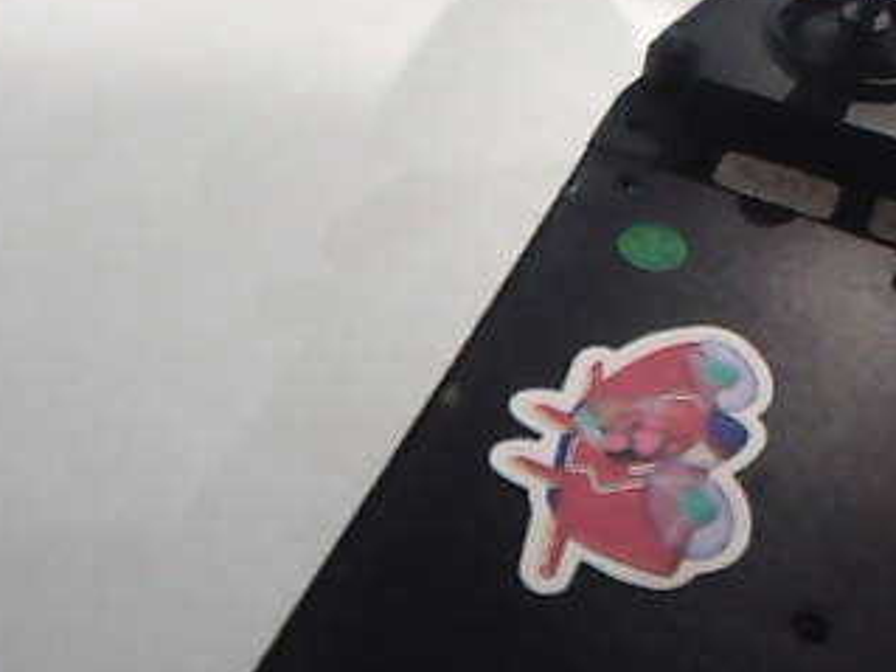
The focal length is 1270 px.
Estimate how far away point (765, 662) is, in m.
0.149
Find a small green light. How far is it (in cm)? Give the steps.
Position in the image: (650, 246)
Edge pixels: (616, 247), (686, 247)
Size in pixels = 686 - 616 = 70 px
True size ≈ 1.1 cm
Depth = focal length · true size / size in pixels = 1270 · 1.1 / 70 = 20.0 cm
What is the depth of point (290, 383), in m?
0.197
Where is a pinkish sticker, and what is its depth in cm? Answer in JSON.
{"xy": [638, 451], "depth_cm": 16.7}
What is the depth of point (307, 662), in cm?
13.7
